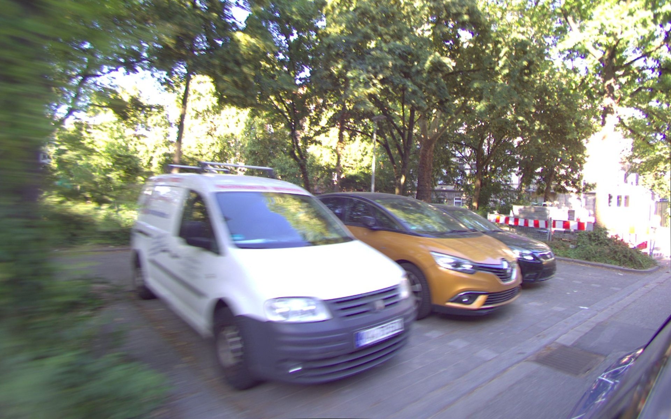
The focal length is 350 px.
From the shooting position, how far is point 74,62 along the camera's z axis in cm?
191

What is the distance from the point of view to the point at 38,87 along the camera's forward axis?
177cm

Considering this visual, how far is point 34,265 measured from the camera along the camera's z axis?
259 inches

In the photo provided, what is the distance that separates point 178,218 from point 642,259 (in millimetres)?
10810

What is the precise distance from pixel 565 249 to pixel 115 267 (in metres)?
11.5

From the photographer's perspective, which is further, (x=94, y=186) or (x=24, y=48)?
(x=94, y=186)

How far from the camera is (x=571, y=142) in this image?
1833cm

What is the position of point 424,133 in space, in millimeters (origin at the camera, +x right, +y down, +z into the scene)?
(5549, -4088, 20527)

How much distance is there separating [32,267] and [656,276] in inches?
509

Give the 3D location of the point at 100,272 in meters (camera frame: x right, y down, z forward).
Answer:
(-4.08, 1.14, 6.15)

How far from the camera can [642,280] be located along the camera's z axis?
24.1ft

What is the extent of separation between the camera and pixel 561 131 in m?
20.3

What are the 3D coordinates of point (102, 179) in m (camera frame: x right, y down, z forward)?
(-6.96, -0.77, 10.56)

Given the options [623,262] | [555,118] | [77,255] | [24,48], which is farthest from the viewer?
[555,118]

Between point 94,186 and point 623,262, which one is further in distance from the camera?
point 94,186

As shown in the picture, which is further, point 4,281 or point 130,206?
point 4,281

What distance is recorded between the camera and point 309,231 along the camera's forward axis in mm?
3781

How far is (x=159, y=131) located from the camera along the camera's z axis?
144ft

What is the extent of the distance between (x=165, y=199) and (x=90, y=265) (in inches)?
139

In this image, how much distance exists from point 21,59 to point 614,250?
38.9ft

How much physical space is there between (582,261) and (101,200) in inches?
542

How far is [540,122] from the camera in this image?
18.2 meters

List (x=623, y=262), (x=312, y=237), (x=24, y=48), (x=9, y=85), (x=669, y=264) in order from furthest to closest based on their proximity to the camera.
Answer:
(x=669, y=264), (x=623, y=262), (x=312, y=237), (x=24, y=48), (x=9, y=85)
